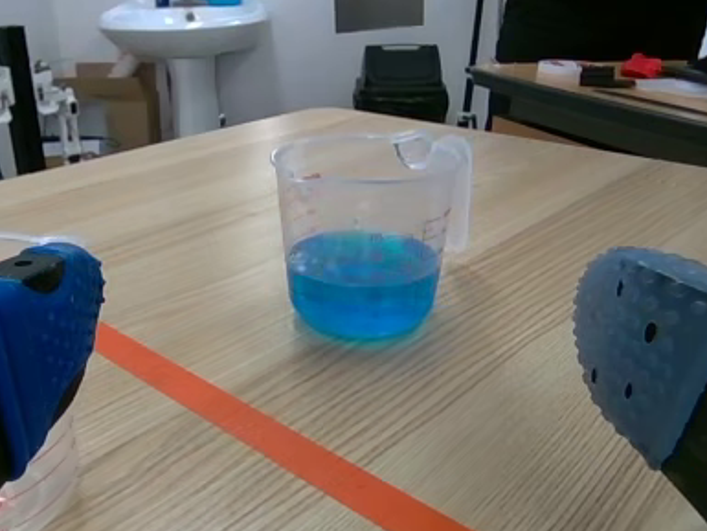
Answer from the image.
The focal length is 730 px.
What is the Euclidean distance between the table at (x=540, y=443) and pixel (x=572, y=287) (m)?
Roughly 0.161 m
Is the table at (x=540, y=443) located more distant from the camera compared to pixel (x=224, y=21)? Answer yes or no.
No
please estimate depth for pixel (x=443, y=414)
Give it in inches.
Roughly 12.1 in
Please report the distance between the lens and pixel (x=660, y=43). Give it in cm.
Roughly 127.0 cm
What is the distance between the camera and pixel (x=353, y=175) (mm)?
Roughly 405 mm
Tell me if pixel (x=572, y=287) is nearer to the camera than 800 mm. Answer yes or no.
Yes
